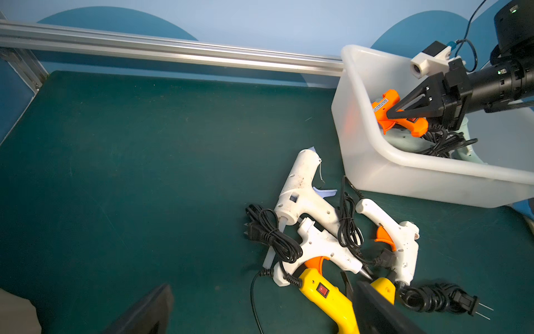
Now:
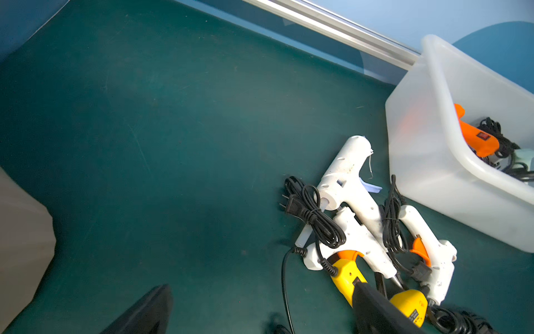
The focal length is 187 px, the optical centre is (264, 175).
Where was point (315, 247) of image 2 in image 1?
[279, 264]
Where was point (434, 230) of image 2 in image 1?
[397, 214]
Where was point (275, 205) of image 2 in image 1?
[241, 235]
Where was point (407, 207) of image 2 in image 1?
[363, 201]
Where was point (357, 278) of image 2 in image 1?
[320, 284]
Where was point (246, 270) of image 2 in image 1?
[221, 304]
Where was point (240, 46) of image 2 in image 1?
[189, 97]
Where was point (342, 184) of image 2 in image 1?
[295, 199]
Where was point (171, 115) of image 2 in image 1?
[133, 180]
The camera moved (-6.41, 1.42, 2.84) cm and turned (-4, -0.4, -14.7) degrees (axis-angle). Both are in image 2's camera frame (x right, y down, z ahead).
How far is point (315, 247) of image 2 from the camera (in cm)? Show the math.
Match in image 1: (279, 264)
Lens distortion: small, but non-square pixels can throw off triangulation
Estimated depth ≈ 21.8 cm
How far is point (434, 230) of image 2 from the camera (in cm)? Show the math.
Match in image 1: (397, 214)
Lens distortion: small
Corrected for the turn = (397, 214) rotated by (4, 0.4, 14.7) degrees = (384, 233)
Parallax in x = 384 - 434 = -50 px
Pixels from centre = 384 - 264 = 120 px
Depth = (focal length · move right - pixels from centre · move ahead) / parallax = (187 · (-6.41) - 120 · 2.84) / (-50) = (-1198.67 - 340.8) / (-50) = -1539.47 / (-50) = 30.8 cm
